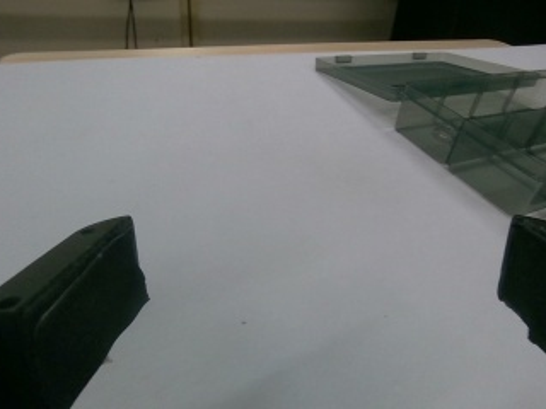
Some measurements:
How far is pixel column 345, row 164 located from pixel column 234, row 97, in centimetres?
12.7cm
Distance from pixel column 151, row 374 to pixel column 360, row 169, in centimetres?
18.7cm
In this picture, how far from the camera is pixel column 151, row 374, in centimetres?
13.9cm
